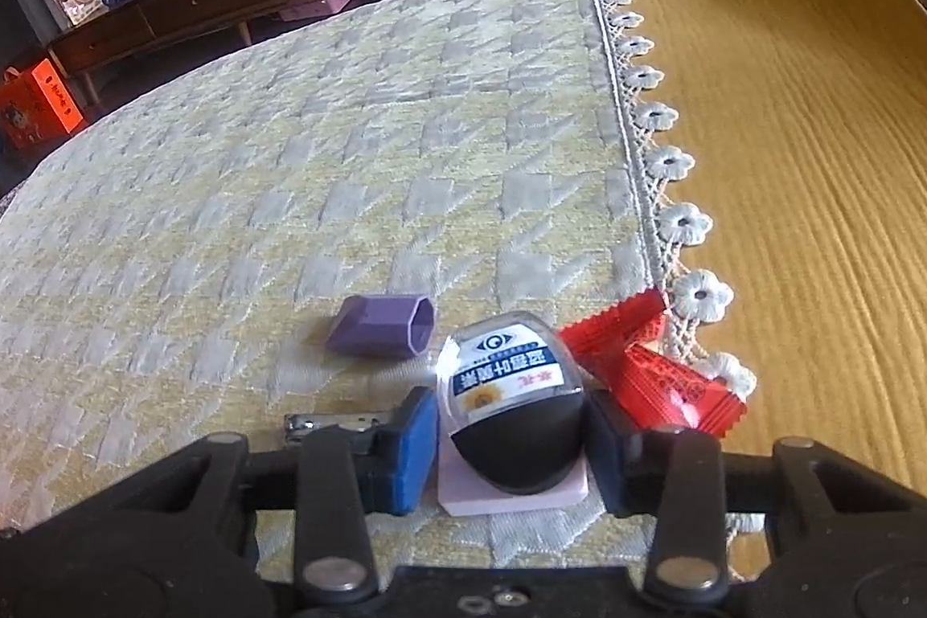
Input: To approach the red packet at (657,390) from the side facing the purple block at (371,325), do I come in from the right or left, in the camera view?
Output: left
Input: Which way would a fan aimed from the red packet at (657,390) at the purple block at (371,325) push the air, right or left as seen by the camera?
Output: left
